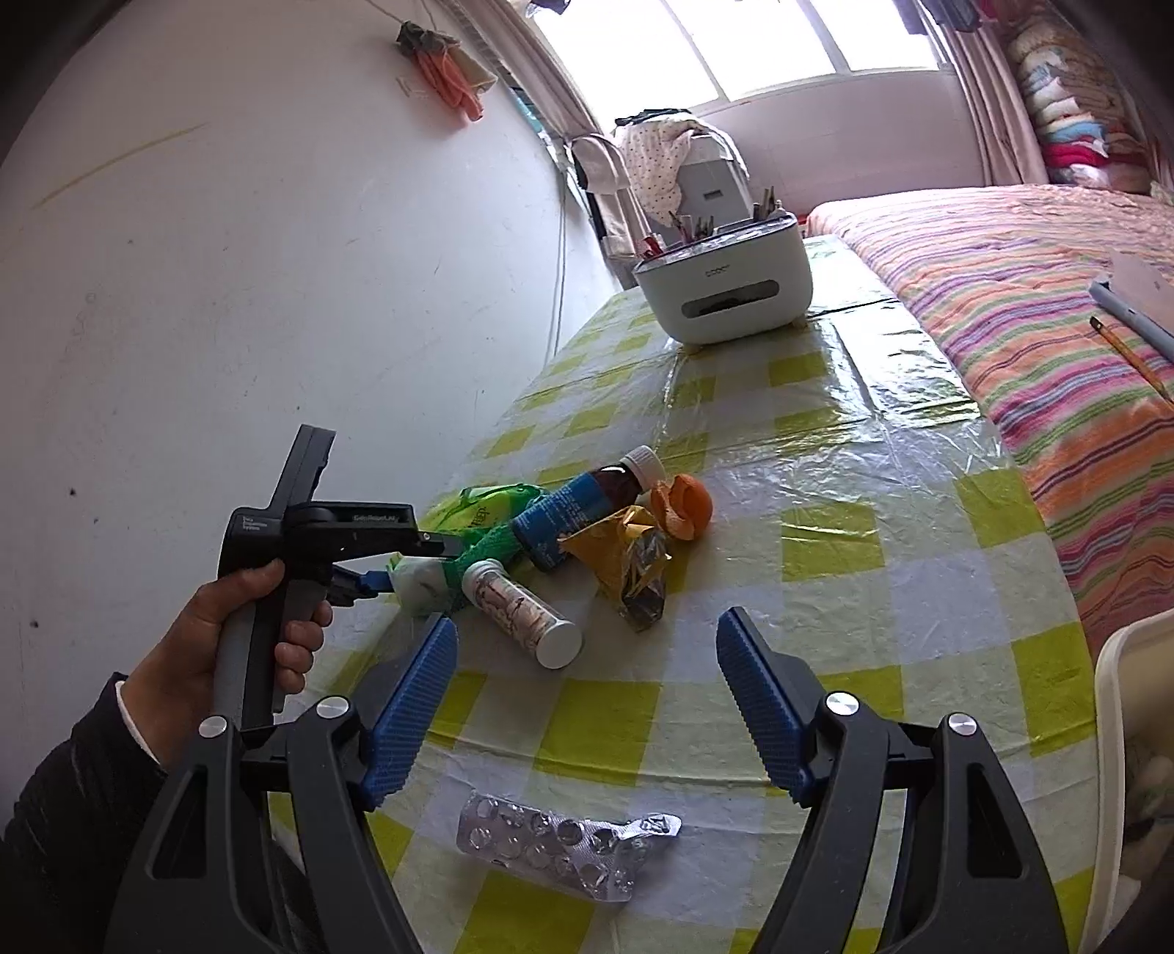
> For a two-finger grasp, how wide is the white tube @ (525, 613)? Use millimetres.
28 millimetres
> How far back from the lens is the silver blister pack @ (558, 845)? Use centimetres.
13.9 centimetres
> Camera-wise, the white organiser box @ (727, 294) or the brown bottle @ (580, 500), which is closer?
The brown bottle
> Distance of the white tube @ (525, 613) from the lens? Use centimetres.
24.4 centimetres
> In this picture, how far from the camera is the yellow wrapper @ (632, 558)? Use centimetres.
21.9 centimetres
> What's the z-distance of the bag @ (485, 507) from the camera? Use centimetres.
37.0 centimetres
